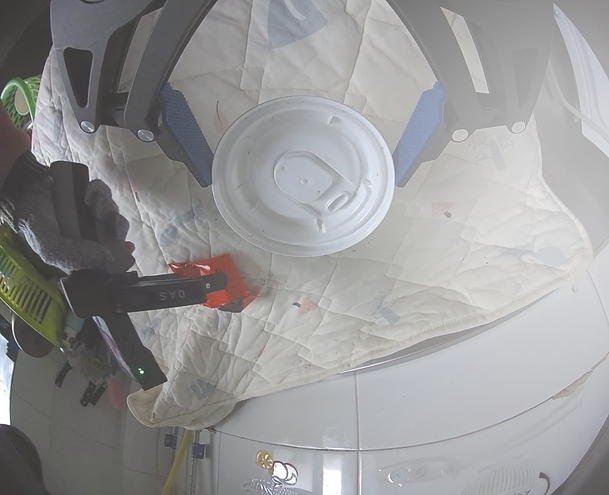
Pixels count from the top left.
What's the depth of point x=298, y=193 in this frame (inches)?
4.8
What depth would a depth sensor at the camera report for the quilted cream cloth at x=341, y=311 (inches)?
11.5
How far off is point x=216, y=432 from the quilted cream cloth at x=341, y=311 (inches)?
16.1
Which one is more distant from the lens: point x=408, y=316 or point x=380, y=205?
point x=408, y=316
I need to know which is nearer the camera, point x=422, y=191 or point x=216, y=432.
point x=422, y=191
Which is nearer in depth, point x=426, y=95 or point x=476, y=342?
point x=426, y=95
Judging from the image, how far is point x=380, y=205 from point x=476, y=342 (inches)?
7.9
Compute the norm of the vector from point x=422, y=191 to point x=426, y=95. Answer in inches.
5.7
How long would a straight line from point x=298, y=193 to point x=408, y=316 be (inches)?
7.0
